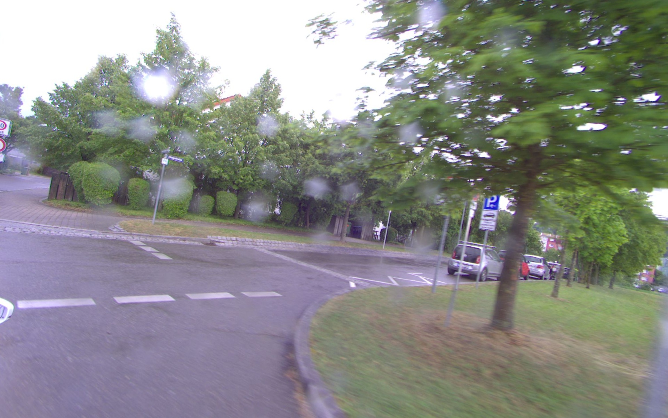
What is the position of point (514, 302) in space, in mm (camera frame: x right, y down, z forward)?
(2726, 1234, 5230)

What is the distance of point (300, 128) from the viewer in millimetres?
5706

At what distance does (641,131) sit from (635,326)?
9.53 m

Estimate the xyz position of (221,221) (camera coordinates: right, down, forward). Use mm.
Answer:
(-6472, 148, 19538)

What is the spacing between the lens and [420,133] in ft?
12.3

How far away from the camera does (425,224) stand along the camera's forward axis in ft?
77.3

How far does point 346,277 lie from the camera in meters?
10.1

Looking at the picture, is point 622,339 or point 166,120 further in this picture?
point 166,120

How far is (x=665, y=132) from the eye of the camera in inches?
102

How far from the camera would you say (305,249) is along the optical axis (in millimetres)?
15494

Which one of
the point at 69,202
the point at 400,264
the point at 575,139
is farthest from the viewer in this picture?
the point at 69,202

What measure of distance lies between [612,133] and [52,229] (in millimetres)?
13015

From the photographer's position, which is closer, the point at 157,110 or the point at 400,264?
the point at 400,264

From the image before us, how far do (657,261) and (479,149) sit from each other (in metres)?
30.5

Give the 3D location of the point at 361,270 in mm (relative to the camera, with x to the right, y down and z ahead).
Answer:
(917, 1799, 12254)

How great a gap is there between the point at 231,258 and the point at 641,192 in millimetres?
8875

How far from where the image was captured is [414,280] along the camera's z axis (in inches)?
472

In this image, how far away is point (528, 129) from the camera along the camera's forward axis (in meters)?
2.61

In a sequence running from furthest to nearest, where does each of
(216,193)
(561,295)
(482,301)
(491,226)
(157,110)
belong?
(216,193) → (157,110) → (561,295) → (491,226) → (482,301)

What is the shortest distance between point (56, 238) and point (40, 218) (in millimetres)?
4682

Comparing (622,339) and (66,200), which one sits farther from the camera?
(66,200)

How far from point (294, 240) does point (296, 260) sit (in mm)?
4142

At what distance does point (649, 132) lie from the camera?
2.68 m
